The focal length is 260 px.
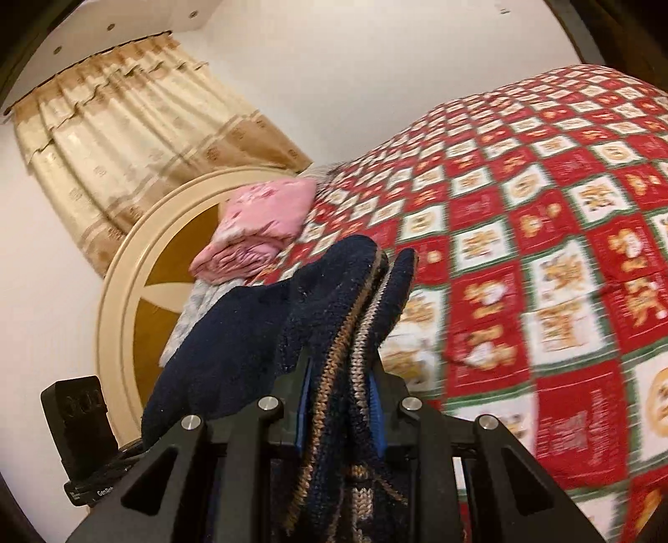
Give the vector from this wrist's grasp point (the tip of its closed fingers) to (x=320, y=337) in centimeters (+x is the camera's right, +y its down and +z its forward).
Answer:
(-0.8, -1.6, -2.5)

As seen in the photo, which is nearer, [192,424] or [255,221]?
[192,424]

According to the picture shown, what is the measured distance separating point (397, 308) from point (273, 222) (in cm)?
80.3

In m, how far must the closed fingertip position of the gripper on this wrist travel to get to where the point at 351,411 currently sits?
0.044

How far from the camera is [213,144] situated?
123.4 centimetres

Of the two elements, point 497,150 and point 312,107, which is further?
point 312,107

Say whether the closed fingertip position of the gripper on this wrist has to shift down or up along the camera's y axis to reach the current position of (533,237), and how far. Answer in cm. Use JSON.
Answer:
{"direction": "up", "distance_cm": 9.7}

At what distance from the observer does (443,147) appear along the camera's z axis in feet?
1.917

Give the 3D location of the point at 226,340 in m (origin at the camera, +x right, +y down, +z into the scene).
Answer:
(-0.079, 0.038, 0.169)

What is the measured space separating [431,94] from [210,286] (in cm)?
185.9

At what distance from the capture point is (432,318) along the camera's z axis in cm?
27.4

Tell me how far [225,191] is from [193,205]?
206 millimetres

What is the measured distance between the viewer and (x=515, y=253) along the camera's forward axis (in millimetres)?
244

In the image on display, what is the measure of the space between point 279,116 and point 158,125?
93.3cm

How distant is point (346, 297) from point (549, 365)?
17.8 cm

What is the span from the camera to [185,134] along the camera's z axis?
108.3 cm

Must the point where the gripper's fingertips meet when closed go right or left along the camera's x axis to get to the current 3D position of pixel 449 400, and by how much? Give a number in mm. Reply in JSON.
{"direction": "right", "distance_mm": 97}

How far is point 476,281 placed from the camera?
0.265m

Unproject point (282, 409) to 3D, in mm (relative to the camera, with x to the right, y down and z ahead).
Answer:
(-17, 39, 74)

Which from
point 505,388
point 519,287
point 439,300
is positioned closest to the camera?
point 505,388

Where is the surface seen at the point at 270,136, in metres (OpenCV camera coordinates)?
(-0.456, -1.030, 1.489)

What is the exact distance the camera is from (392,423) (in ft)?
0.222

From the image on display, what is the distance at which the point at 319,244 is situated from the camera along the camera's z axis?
0.677 metres

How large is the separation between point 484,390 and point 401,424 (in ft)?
0.516

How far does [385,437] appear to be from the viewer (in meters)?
0.063

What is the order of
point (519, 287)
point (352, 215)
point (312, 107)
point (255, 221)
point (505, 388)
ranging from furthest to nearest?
point (312, 107) → point (255, 221) → point (352, 215) → point (519, 287) → point (505, 388)

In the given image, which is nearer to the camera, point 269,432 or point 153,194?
point 269,432
